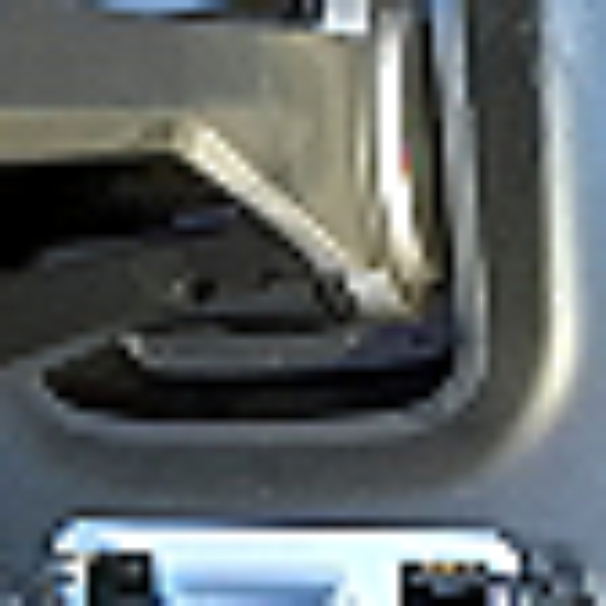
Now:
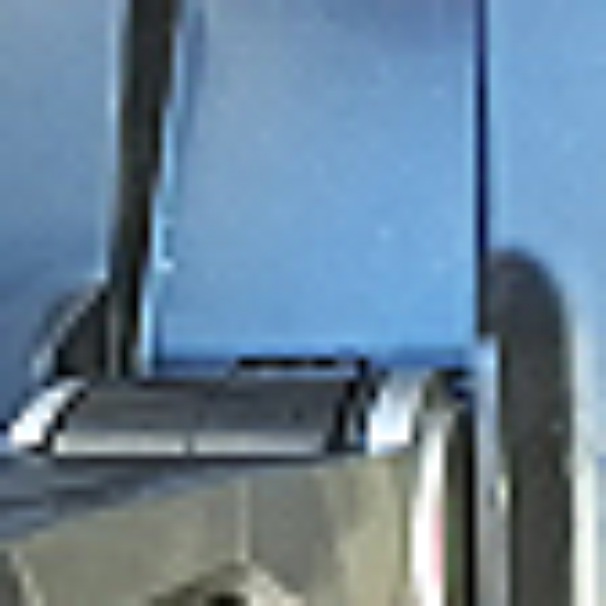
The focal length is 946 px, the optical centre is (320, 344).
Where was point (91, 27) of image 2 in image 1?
out of view
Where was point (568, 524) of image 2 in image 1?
[536, 136]
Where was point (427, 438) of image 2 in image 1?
[384, 37]
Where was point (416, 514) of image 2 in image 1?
[378, 112]
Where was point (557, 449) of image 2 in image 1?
[523, 59]
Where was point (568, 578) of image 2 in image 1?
[540, 190]
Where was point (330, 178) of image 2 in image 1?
out of view
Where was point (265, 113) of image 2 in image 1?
out of view
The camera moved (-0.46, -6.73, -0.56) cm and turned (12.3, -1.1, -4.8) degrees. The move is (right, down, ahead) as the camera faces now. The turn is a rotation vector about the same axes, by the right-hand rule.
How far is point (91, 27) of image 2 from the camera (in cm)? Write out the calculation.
Same point in image 1: out of view, so can't triangulate
Depth by eye ≈ 50.9 cm
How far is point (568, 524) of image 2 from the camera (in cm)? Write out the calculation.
Same point in image 1: (536, 136)
Lens distortion: small
Corrected for the turn = (536, 136) rotated by (-12.3, 1.1, 4.8) degrees = (558, 361)
Disparity in y = 361 - 524 = -163 px
Pixels from centre = 361 - 344 = 17 px
Depth = (focal length · move down - pixels from centre · move ahead) / disparity = (946 · (-6.73) - 17 · (-0.56)) / (-163) = (-6366.58 - (-9.52)) / (-163) = -6357.06 / (-163) = 39.0 cm
